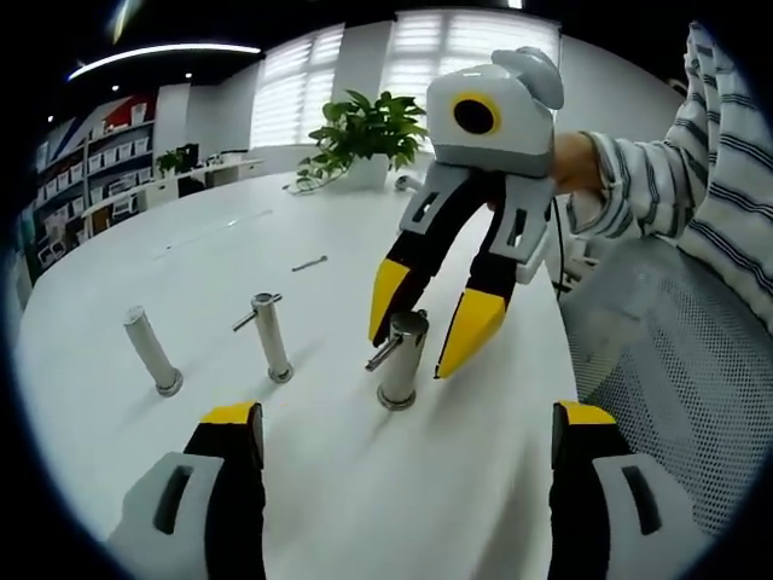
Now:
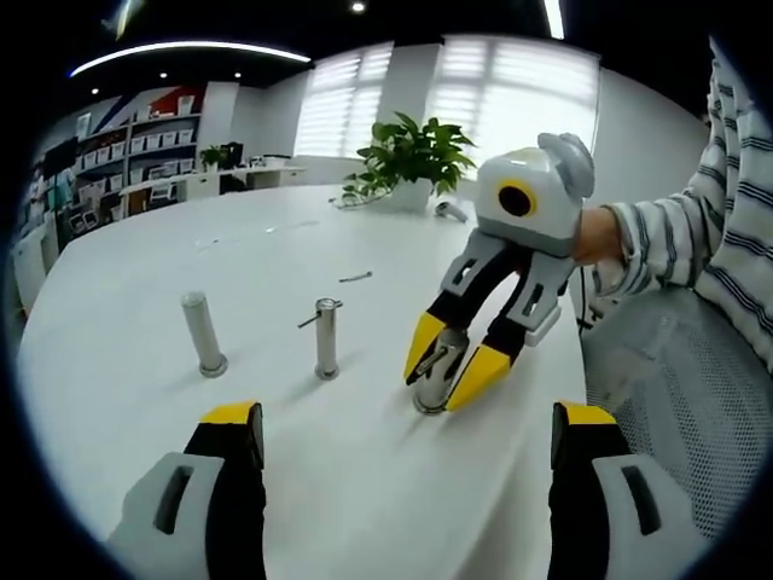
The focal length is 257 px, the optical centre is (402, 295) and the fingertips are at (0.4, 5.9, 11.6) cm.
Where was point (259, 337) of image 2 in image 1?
[210, 344]
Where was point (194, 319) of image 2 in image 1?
[138, 337]
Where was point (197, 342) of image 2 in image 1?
[146, 361]
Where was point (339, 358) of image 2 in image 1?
[291, 356]
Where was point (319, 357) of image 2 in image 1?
[268, 358]
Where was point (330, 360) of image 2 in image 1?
[280, 361]
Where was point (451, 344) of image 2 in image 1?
[405, 331]
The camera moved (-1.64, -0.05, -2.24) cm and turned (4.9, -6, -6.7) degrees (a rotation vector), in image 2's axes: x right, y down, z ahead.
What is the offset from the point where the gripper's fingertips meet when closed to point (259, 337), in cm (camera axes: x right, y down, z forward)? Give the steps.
Same point in image 1: (210, 344)
Lens distortion: too large to triangulate
Depth ≈ 20.1 cm
Right of the camera ≈ -12.8 cm
Down from the camera ≈ 3.8 cm
From the fingertips = (right, down, depth) - fingertips = (-12.8, 3.8, 20.1) - (0.4, 5.9, 11.6) = (-13.2, -2.1, 8.5) cm
Would closing now pinch that exact spot? no
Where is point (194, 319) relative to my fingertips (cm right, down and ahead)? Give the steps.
Same point in image 1: (138, 337)
Lens distortion: too large to triangulate
Depth ≈ 12.7 cm
Right of the camera ≈ -13.7 cm
Down from the camera ≈ 1.6 cm
From the fingertips = (right, down, depth) - fingertips = (-13.7, 1.6, 12.7) - (0.4, 5.9, 11.6) = (-14.1, -4.3, 1.1) cm
Would closing now pinch that exact spot? no
